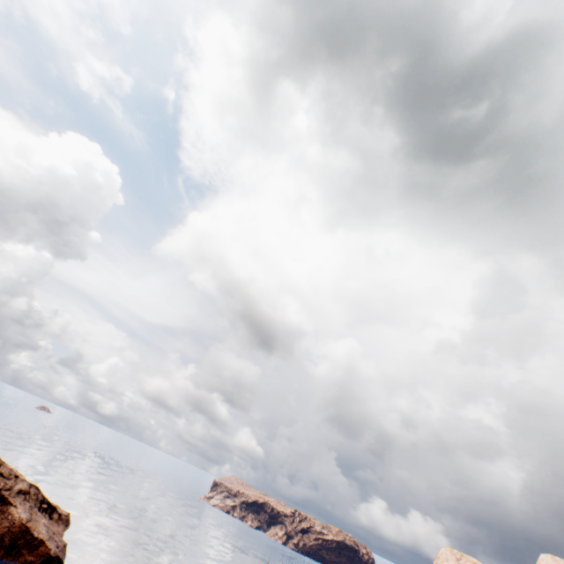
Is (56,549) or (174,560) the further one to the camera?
(174,560)

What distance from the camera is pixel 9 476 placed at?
47938 millimetres

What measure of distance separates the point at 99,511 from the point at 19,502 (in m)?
38.7

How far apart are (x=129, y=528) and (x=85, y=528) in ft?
50.0

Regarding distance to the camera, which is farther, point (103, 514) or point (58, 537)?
point (103, 514)

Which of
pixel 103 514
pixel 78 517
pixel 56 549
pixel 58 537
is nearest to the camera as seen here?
pixel 56 549

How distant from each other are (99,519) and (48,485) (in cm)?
1998

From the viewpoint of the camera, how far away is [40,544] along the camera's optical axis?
44375mm

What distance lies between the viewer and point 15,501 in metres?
45.9

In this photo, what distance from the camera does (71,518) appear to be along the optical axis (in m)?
64.0

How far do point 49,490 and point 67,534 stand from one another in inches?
1019

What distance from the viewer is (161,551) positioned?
68.7 m

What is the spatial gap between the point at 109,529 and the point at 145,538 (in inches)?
389

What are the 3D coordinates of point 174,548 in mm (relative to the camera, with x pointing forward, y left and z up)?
(73938, 28073, -69894)

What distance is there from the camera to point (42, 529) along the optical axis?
153ft

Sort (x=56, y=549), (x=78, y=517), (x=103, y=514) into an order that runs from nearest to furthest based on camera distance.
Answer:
1. (x=56, y=549)
2. (x=78, y=517)
3. (x=103, y=514)

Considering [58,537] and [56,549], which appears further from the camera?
[58,537]

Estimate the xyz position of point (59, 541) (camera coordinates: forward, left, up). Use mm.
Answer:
(49969, 39428, -45987)

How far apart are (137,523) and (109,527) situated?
45.6ft

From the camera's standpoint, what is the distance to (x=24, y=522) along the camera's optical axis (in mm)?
44594

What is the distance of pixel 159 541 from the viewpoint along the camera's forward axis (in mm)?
73875

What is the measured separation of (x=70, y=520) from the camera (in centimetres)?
6297

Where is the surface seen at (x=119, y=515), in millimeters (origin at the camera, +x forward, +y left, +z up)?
(79312, 45729, -65557)
